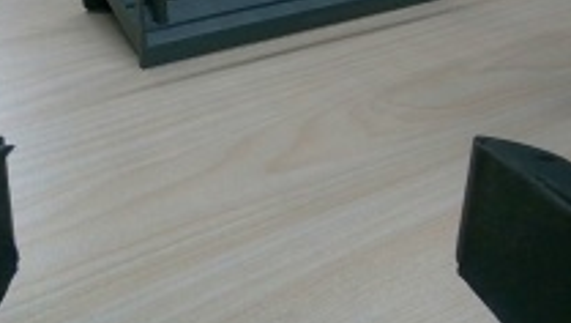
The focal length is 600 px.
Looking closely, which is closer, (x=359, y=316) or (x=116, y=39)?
(x=359, y=316)

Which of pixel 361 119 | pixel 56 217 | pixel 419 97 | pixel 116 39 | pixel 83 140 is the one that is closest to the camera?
pixel 56 217

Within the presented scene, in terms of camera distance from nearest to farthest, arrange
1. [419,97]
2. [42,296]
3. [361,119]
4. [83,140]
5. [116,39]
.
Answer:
1. [42,296]
2. [83,140]
3. [361,119]
4. [419,97]
5. [116,39]

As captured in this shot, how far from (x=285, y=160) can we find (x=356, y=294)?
7.5 cm

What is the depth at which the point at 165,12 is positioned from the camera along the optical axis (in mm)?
323

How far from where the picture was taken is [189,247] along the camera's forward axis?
0.690ft

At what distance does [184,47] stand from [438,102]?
0.136 metres

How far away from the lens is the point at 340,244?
22.2 centimetres

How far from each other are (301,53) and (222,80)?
0.060 meters

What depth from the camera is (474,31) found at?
0.394 metres

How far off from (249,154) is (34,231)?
97 mm

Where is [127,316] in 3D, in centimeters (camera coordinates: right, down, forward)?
(-5.0, 4.8, 18.3)

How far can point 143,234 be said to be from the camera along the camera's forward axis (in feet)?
0.700

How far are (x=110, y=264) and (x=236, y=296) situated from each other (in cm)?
4.4

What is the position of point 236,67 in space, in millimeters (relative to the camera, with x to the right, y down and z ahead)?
(-28, -52, 327)

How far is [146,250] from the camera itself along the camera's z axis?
0.679 ft

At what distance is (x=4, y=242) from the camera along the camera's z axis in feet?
0.299

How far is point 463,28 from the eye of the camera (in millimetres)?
398

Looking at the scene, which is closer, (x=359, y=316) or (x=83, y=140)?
(x=359, y=316)

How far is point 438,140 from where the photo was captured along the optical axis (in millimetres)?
286

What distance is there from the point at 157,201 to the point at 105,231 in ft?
0.083

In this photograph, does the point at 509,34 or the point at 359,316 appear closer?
the point at 359,316

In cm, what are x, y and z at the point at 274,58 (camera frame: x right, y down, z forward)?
(-0.7, -5.8, 33.9)
